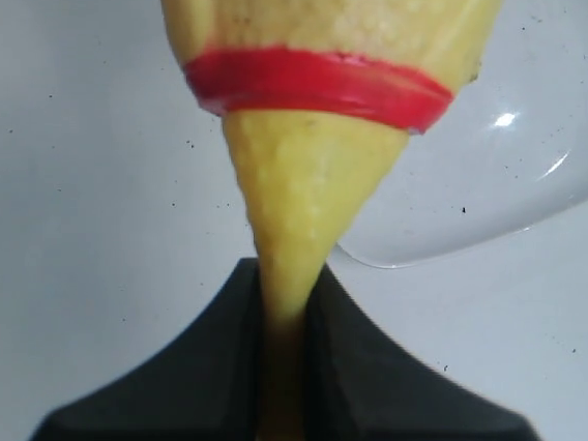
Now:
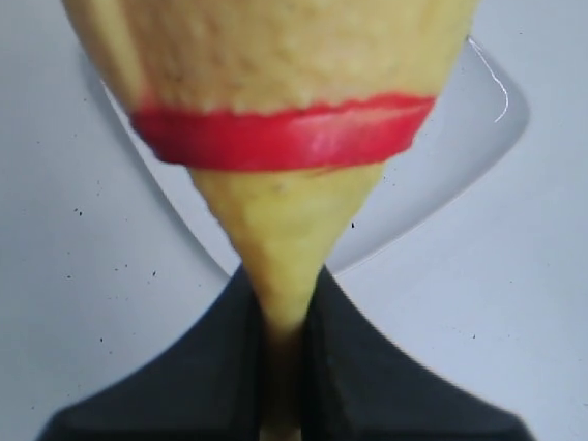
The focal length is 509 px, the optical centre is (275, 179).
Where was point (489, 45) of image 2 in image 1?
out of view
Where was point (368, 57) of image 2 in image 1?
moved
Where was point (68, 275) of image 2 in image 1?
[173, 203]
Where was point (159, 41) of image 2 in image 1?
moved
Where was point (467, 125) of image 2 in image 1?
out of view
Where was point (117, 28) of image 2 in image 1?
moved
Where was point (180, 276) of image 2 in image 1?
hidden
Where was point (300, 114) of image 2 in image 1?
moved
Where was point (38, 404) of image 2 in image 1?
[129, 317]
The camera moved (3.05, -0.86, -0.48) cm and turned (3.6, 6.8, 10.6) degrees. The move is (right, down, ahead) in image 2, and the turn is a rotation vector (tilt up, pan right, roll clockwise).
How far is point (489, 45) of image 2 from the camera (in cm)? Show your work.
In image 1: out of view, so can't triangulate
Depth by eye ~ 38.0 cm
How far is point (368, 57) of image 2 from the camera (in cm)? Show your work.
In image 1: it moved, so can't triangulate
Depth by eye ~ 7.1 cm
